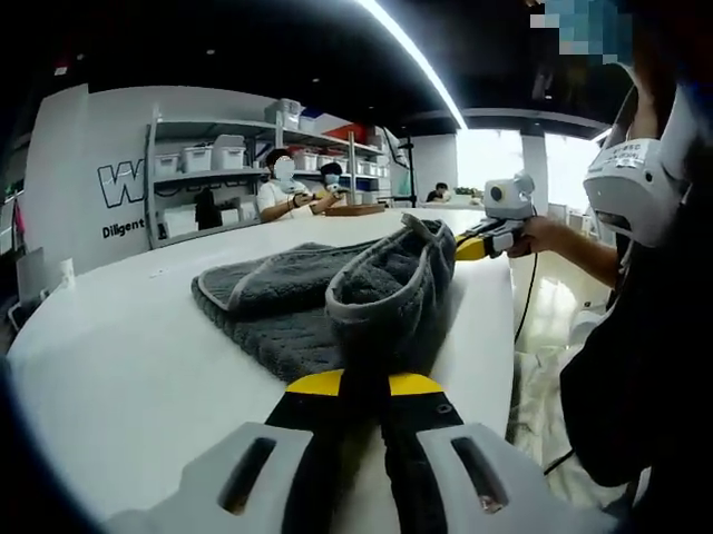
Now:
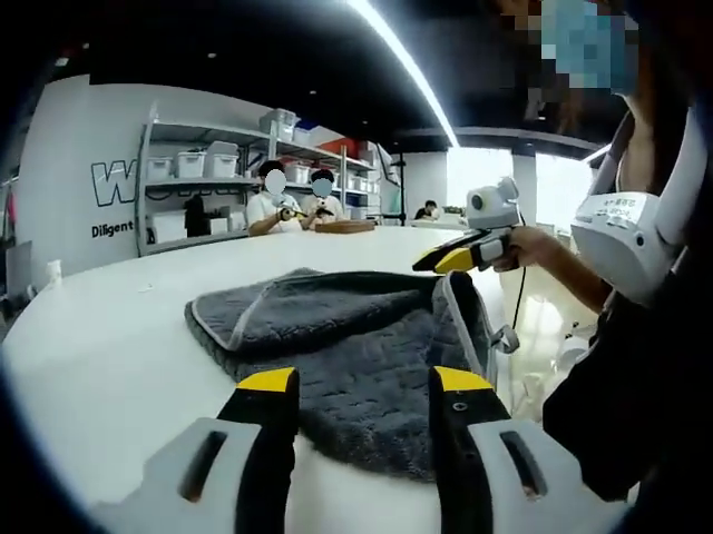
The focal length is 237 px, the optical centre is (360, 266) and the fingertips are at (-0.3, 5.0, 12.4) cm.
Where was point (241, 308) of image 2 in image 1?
[244, 274]
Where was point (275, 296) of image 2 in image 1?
[279, 265]
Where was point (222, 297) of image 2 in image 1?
[228, 271]
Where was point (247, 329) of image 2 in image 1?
[246, 289]
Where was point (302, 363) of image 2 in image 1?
[298, 319]
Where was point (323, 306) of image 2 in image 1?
[324, 268]
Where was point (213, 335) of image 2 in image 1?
[215, 301]
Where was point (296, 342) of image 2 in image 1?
[294, 298]
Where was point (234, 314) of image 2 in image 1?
[238, 283]
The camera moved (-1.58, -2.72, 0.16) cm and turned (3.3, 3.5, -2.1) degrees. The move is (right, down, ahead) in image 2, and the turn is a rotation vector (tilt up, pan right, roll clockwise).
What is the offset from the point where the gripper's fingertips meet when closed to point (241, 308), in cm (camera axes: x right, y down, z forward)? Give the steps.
Match in image 1: (244, 274)
Lens distortion: too large to triangulate
Estimated depth: about 26.6 cm
Right of the camera: about -14.9 cm
Down from the camera: about 5.3 cm
Offset = (right, down, depth) - fingertips = (-14.9, 5.3, 26.6) - (-0.3, 5.0, 12.4) = (-14.6, 0.3, 14.2) cm
If I closed now, would that point be between the fingertips? no
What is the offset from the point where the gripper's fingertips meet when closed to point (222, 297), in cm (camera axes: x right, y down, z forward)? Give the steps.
Match in image 1: (228, 271)
Lens distortion: too large to triangulate
Estimated depth: about 28.7 cm
Right of the camera: about -19.3 cm
Down from the camera: about 4.4 cm
Offset = (right, down, depth) - fingertips = (-19.3, 4.4, 28.7) - (-0.3, 5.0, 12.4) = (-19.0, -0.6, 16.3) cm
If I closed now, would that point be between the fingertips? no
